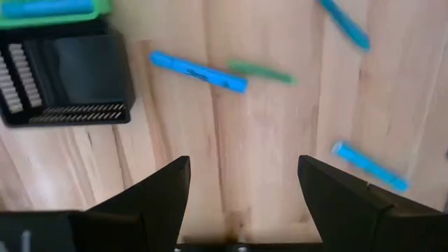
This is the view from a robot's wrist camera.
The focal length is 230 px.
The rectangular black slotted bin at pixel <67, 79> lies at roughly 29.5 centimeters from the camera.
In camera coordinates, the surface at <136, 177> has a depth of 34.7 centimeters.
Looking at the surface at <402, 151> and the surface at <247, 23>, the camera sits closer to the surface at <247, 23>.
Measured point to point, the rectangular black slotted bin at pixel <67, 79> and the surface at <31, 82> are 4.2 centimeters apart.
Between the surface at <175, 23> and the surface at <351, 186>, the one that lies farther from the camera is the surface at <175, 23>.
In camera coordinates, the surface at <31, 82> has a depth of 28.8 centimeters.
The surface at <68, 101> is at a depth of 30.5 centimeters.
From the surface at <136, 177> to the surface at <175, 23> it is 22.7 centimeters.
